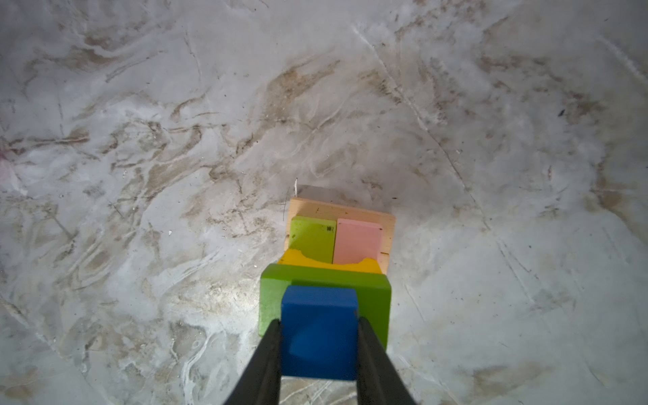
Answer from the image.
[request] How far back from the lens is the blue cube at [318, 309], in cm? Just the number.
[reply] 8.6
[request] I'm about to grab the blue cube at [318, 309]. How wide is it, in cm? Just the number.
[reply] 2.8
